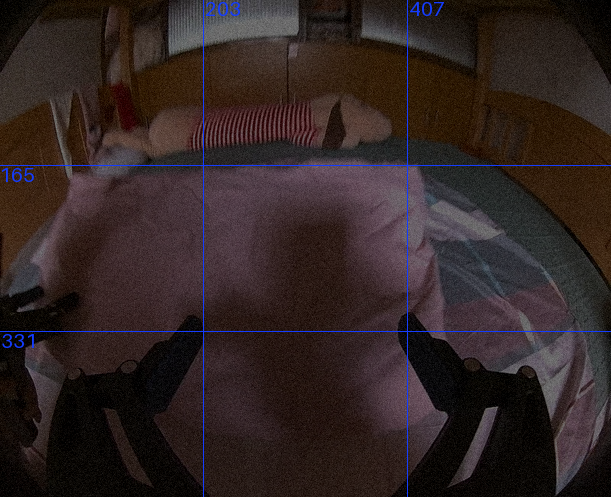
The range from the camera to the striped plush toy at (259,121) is 86.1 cm.
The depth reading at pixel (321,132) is 83.5 cm.
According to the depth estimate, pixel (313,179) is 26.5 cm from the camera.
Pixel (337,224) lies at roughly 23.1 cm from the camera.
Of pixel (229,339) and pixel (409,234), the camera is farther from pixel (409,234).
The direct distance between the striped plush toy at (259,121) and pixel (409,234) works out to 86.5 cm.
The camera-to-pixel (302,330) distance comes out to 18.0 cm.
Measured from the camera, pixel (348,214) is 23.6 cm away.
